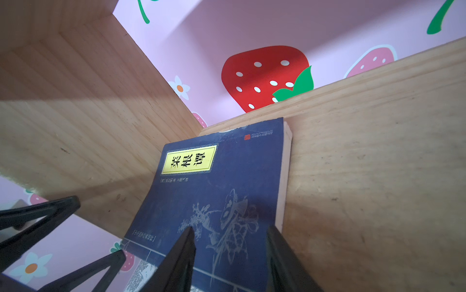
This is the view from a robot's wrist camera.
the yellow label separation from fingertips - 115 millimeters
the central navy book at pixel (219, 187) separation from fingertips - 58 millimeters
